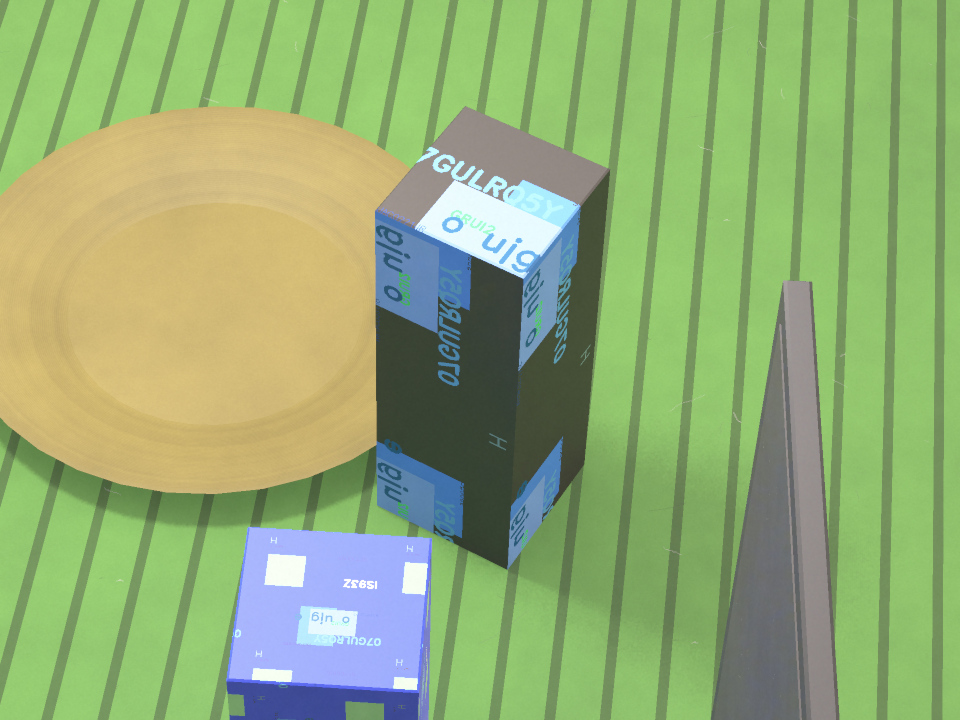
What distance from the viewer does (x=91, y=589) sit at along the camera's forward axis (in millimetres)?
1224

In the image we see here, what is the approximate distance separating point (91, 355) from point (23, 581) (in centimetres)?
13.1

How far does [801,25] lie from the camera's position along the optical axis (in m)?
1.474

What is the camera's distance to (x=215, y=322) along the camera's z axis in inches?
52.06

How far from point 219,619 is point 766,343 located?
12.02 inches

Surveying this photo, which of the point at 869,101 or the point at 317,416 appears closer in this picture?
the point at 317,416

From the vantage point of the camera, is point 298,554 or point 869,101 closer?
point 298,554

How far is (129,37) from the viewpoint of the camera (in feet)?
4.775

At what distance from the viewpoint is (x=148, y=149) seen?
1381 millimetres

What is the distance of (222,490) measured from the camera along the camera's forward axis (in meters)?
1.237

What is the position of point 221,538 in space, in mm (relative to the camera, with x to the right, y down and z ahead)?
(-118, 81, 1244)

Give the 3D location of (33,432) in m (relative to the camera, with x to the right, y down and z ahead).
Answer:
(-0.206, 0.033, 1.257)

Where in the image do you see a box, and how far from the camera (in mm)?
(486, 332), 1122 mm

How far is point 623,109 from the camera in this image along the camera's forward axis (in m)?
1.429

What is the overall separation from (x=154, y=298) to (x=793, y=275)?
316 mm

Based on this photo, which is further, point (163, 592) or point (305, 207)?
point (305, 207)

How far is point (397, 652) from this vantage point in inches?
38.70

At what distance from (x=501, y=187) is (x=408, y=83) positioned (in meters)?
0.335
